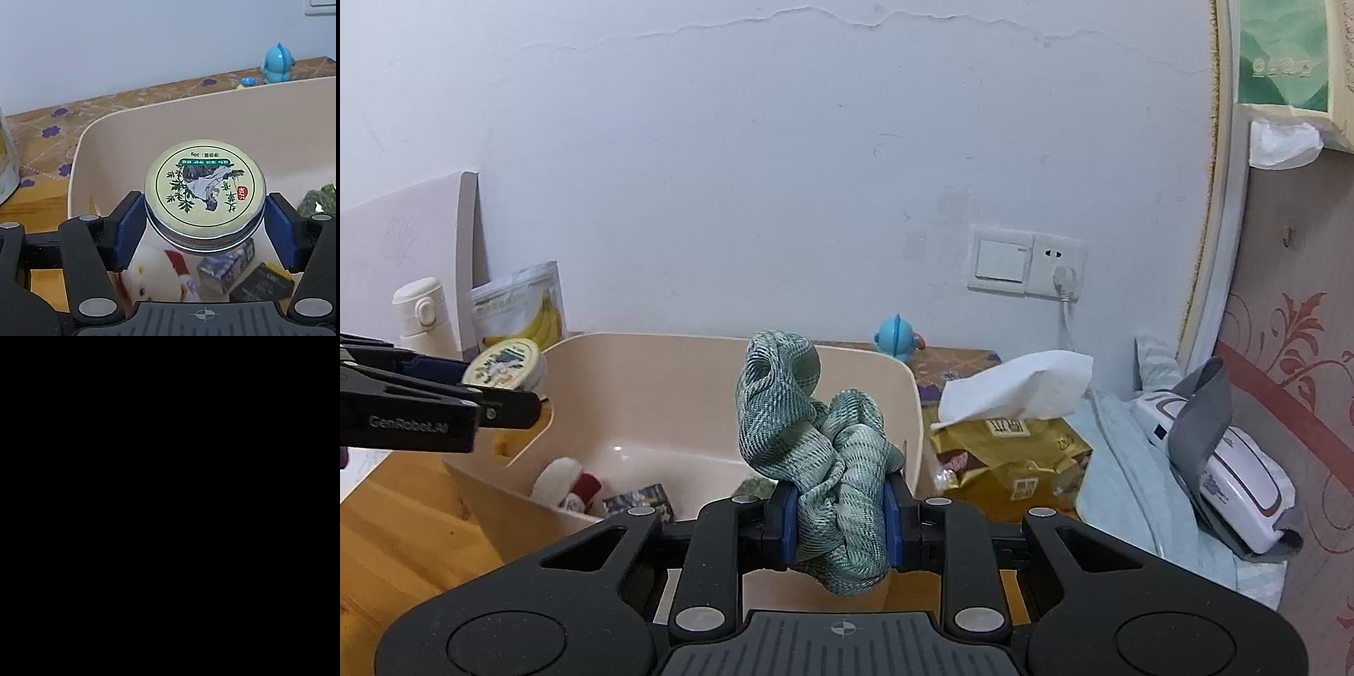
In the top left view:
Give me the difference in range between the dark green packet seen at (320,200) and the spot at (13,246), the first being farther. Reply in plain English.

The depth gap between the spot at (13,246) and the farther dark green packet seen at (320,200) is 22.0 cm.

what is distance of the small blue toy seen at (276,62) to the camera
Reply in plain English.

From the viewpoint of this photo, the small blue toy seen at (276,62) is 53.0 cm away.

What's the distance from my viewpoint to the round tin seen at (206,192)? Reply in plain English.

Seen from the camera, the round tin seen at (206,192) lies at a depth of 14.6 cm.

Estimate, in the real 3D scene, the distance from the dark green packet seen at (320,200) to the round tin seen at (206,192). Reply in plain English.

The distance of the dark green packet seen at (320,200) from the round tin seen at (206,192) is about 20.5 cm.

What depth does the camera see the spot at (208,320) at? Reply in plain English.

The spot at (208,320) is at a depth of 6.3 cm.

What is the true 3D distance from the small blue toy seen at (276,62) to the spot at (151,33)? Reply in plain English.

The segment joining the small blue toy seen at (276,62) and the spot at (151,33) has a length of 20.5 cm.

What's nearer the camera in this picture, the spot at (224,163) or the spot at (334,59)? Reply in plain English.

The nearer to the camera, of the spot at (224,163) and the spot at (334,59), is the spot at (224,163).

